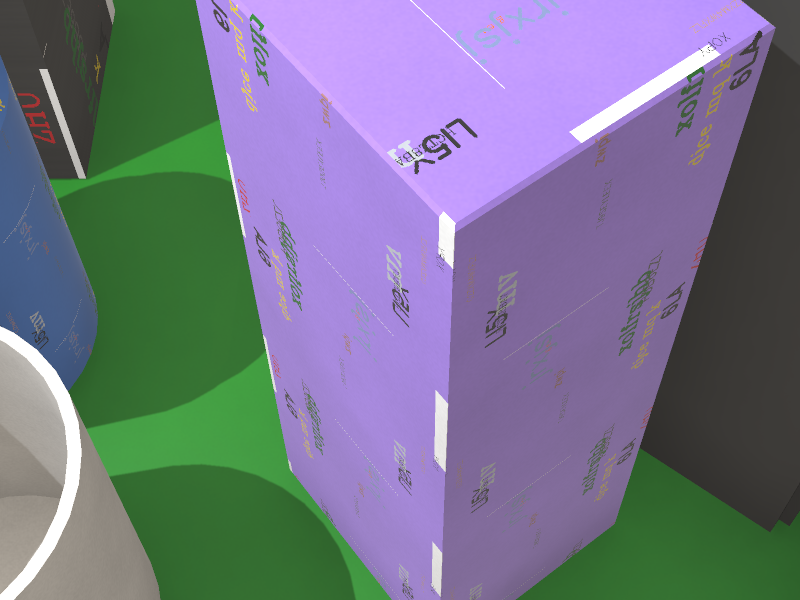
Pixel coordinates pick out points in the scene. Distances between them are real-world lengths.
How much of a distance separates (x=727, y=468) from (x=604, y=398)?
0.317 feet

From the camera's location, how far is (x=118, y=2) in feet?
1.623

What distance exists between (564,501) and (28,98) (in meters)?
0.215

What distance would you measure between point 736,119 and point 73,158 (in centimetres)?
27.4

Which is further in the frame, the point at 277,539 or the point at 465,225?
the point at 277,539

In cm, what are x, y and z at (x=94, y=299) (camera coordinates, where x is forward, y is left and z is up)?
(41.3, 9.7, 0.0)

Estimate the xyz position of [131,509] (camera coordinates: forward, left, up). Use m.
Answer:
(0.384, 0.079, -0.062)

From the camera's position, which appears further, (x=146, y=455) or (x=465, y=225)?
(x=146, y=455)

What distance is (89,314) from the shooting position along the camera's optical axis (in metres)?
0.401

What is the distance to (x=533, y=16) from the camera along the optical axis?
0.208m

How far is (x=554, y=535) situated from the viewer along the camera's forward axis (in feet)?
1.129

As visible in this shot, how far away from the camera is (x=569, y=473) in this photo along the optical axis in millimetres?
312

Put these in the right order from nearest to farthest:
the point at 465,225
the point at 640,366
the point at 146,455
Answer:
the point at 465,225, the point at 640,366, the point at 146,455

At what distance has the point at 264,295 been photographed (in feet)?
0.984

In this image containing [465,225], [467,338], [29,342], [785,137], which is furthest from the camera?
[29,342]

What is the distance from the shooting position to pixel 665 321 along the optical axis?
0.907 feet

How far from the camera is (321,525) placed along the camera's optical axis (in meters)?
0.381

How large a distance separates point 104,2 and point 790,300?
28.7cm

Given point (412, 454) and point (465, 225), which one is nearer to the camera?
point (465, 225)

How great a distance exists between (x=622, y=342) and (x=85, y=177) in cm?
24.2

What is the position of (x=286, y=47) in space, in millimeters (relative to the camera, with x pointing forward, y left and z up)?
(205, 18, 40)

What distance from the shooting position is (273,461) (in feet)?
1.285

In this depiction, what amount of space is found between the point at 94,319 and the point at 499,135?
0.242 metres
